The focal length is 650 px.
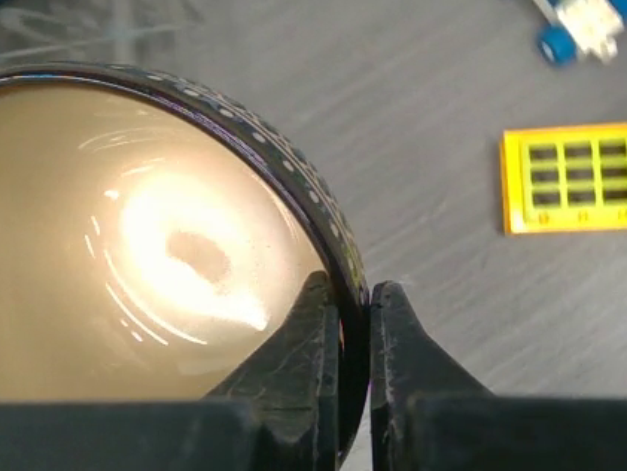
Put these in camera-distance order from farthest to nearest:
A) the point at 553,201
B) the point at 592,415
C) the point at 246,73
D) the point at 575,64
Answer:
1. the point at 246,73
2. the point at 575,64
3. the point at 553,201
4. the point at 592,415

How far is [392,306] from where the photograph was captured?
12.1cm

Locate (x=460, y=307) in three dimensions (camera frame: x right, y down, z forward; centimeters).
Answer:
(10.1, 4.9, 43.1)

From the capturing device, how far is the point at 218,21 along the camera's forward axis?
1.547ft

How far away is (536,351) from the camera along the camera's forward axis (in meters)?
0.421

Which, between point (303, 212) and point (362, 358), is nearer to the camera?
point (362, 358)

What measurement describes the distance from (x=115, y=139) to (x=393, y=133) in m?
0.314

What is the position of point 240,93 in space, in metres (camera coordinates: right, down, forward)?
(-0.051, -0.102, 0.466)

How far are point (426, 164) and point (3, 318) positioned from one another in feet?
1.061

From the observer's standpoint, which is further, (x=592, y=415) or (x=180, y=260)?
(x=180, y=260)

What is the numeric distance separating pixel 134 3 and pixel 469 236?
29.8 centimetres

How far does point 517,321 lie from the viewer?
42.4 cm

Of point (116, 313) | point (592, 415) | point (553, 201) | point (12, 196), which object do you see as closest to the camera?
point (592, 415)

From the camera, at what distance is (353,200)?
0.448 metres

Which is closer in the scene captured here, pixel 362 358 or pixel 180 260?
pixel 362 358

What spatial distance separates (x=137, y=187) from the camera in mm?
165

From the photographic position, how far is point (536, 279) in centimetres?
42.3

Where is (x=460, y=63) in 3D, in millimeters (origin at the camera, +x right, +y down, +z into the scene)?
(104, -120, 440)

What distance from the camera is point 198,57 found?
47.2cm

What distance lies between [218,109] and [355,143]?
333 millimetres

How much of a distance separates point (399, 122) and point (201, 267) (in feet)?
0.980

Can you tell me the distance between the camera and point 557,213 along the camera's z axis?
15.42 inches

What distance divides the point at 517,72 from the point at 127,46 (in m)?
0.279
